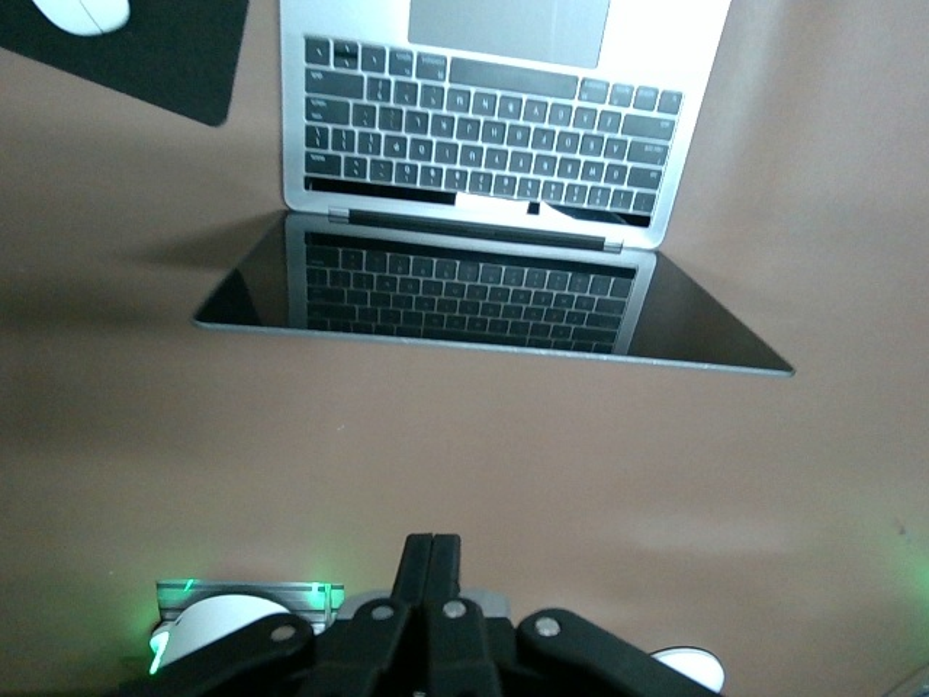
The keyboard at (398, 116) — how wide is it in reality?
Around 8.9 centimetres.
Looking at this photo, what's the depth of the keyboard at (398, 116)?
Around 40.1 centimetres.
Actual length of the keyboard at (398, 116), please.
Around 27.0 centimetres.
